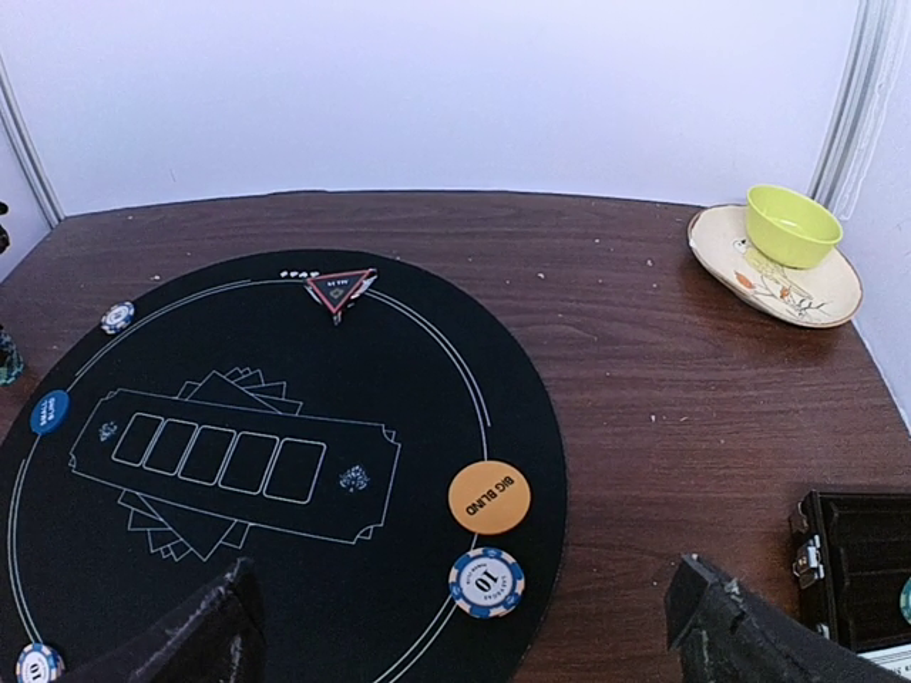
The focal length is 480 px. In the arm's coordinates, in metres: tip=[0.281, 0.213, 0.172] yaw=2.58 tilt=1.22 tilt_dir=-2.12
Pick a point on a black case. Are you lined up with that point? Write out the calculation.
Black case: pixel (851, 537)
Where the gripper would land if lowered straight down: (485, 674)
Offset right in the picture ≈ 0.228 m
Offset up in the picture ≈ 0.038 m
Picture right, in the arm's axes = (cos(yaw), sin(yaw)) = (cos(2.58), sin(2.58)) = (-0.846, 0.533)
Picture up, in the arm's axes = (-sin(yaw), cos(yaw)) = (-0.533, -0.846)
Move = offset right · picture right + offset up · picture up = 0.228 · (-0.846, 0.533) + 0.038 · (-0.533, -0.846) = (-0.213, 0.089) m
Goal = tip + move = (0.281, 0.213) + (-0.213, 0.089) = (0.068, 0.302) m
Distance to move = √((-0.213)² + 0.089²) = 0.231 m
Lined up (within 0.02 m)? 0.231 ≥ 0.02, so no
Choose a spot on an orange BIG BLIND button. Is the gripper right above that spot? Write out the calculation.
Orange BIG BLIND button: pixel (488, 494)
Where the gripper would land if lowered straight down: (485, 674)
Offset right in the picture ≈ 0.005 m
Offset up in the picture ≈ 0.107 m
Picture right, in the arm's axes = (cos(yaw), sin(yaw)) = (cos(2.58), sin(2.58)) = (-0.846, 0.533)
Picture up, in the arm's axes = (-sin(yaw), cos(yaw)) = (-0.533, -0.846)
Move = offset right · picture right + offset up · picture up = 0.005 · (-0.846, 0.533) + 0.107 · (-0.533, -0.846) = (-0.061, -0.088) m
Goal = tip + move = (0.281, 0.213) + (-0.061, -0.088) = (0.220, 0.125) m
Distance to move = √((-0.061)² + (-0.088)²) = 0.107 m
Lined up (within 0.02 m)? 0.107 ≥ 0.02, so no
